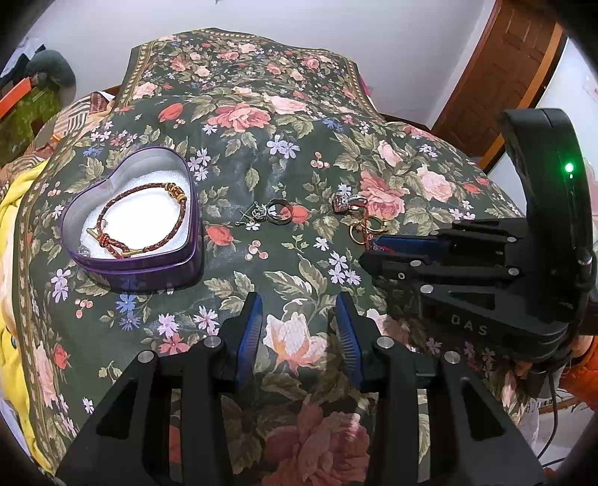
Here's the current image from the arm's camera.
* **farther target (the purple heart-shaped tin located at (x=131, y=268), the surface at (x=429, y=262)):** the surface at (x=429, y=262)
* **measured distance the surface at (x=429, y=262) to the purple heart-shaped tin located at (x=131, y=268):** 16.2 centimetres
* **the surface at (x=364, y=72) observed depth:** 127.4 centimetres
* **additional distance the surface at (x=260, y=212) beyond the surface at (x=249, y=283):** 3.7 centimetres
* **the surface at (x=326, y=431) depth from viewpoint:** 8.6 centimetres
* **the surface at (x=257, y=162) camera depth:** 17.3 centimetres
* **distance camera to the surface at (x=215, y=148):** 16.8 centimetres
